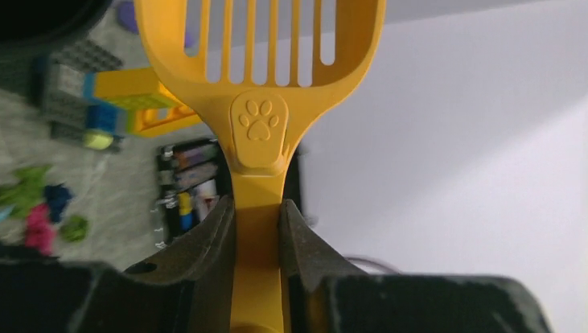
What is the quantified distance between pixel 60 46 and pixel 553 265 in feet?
3.209

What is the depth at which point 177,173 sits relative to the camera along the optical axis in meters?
0.684

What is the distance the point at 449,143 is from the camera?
31.85 inches

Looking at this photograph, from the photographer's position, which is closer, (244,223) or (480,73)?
(244,223)

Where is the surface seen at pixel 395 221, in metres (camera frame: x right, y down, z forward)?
(0.242, 0.132, 0.849)

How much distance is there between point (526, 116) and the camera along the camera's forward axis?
773mm

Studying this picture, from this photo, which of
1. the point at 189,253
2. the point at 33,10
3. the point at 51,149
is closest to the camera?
the point at 189,253

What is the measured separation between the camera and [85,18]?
0.615 ft

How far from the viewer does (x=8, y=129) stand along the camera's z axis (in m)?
0.395

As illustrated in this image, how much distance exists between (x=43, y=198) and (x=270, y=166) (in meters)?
0.449

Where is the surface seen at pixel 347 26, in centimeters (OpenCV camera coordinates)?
(2.4, -6.4, 15.8)

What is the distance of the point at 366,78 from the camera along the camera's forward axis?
0.829 m

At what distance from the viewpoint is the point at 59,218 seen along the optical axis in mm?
448

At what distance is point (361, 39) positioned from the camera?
0.476 ft

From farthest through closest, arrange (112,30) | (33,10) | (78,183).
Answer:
(112,30)
(78,183)
(33,10)

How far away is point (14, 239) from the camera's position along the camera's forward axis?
0.397 m

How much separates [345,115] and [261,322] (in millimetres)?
748

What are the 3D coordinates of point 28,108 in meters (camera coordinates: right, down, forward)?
(-0.341, -0.074, 0.422)

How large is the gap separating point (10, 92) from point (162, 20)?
389 millimetres

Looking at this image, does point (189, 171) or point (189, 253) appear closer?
point (189, 253)

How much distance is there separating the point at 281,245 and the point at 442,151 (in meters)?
0.773

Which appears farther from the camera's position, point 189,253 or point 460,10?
point 460,10

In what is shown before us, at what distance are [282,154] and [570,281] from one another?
0.944 m
